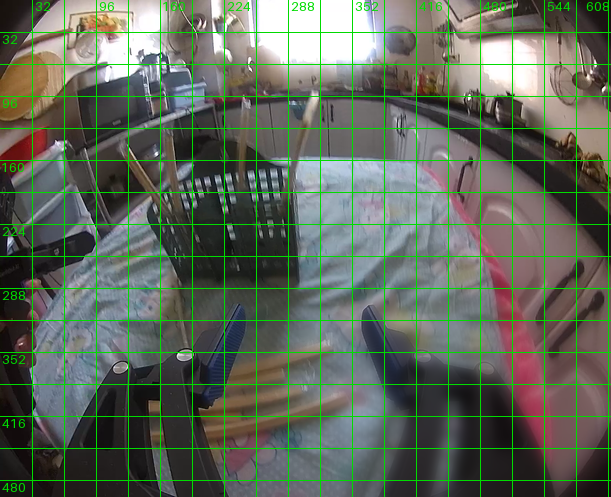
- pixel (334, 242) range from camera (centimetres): 34.1
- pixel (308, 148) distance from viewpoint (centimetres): 163.7
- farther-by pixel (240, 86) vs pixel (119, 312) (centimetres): 144.0
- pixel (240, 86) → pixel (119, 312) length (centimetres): 216.0
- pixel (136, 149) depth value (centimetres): 117.2
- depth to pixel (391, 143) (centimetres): 133.1
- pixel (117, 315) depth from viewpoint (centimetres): 24.9
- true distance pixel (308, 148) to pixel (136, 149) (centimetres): 125.7
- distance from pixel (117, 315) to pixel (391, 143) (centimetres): 157.9
